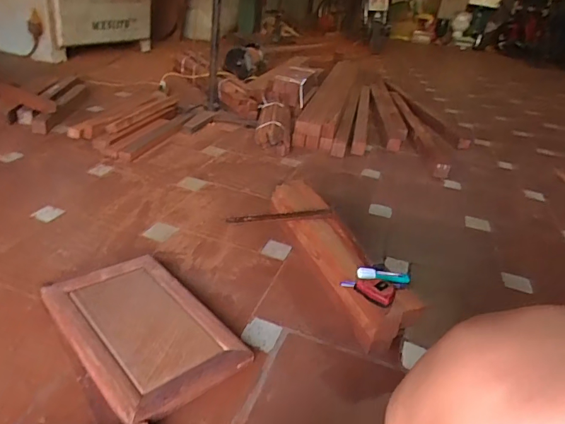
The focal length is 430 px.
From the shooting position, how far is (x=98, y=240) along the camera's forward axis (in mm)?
1039

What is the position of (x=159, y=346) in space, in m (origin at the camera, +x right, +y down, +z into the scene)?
(-0.218, 0.239, 0.746)

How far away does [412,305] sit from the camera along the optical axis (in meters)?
0.822

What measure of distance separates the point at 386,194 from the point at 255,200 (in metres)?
0.527

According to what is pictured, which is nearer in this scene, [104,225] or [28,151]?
[104,225]

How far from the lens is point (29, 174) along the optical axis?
1.301m

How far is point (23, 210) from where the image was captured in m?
1.128

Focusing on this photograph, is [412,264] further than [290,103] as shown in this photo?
No

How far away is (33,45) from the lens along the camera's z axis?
95.22 inches

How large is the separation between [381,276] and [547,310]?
695mm

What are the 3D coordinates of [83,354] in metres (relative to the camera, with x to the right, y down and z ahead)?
(-0.339, 0.243, 0.711)

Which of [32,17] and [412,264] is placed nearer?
[412,264]

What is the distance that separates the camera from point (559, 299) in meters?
1.126

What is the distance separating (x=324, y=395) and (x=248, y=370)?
0.139 meters

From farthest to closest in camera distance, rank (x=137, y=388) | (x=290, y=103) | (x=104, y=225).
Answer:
(x=290, y=103), (x=104, y=225), (x=137, y=388)

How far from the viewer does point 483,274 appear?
46.46 inches

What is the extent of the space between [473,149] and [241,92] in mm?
1172

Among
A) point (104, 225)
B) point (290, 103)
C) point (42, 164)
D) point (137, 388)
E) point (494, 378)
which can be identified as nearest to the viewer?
point (494, 378)

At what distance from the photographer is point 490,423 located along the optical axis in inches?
6.70

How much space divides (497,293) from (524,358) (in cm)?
109.0

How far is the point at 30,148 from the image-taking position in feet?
4.746

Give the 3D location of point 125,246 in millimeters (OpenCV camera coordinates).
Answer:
(-390, 85, 1037)

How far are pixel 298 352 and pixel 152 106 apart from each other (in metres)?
1.403
